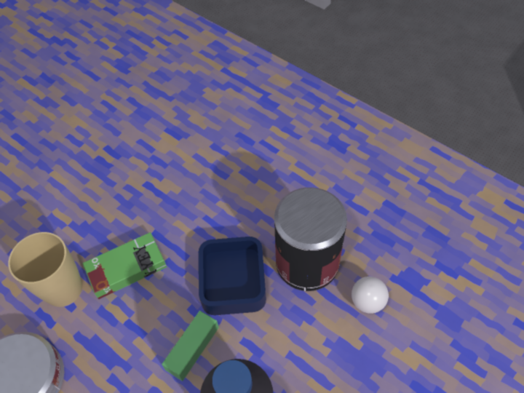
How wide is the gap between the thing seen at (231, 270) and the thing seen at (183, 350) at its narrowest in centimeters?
0.7 cm.
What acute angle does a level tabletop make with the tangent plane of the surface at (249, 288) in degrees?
0 degrees.
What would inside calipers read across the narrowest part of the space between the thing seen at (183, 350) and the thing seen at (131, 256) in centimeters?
7.8 cm.
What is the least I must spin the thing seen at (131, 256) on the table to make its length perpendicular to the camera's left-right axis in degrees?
65 degrees.
